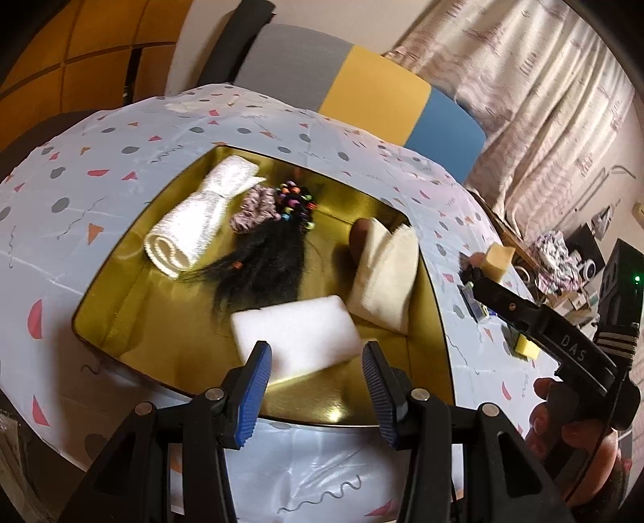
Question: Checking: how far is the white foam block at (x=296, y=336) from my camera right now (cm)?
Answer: around 18.1 centimeters

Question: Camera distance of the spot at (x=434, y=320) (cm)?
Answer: around 21.8 centimeters

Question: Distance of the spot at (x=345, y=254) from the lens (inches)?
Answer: around 11.9 inches

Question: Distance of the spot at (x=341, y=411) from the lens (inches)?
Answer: around 7.1 inches

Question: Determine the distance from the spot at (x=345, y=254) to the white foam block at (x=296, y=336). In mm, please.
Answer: around 150 millimeters

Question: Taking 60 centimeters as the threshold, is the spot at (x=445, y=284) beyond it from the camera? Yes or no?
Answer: no

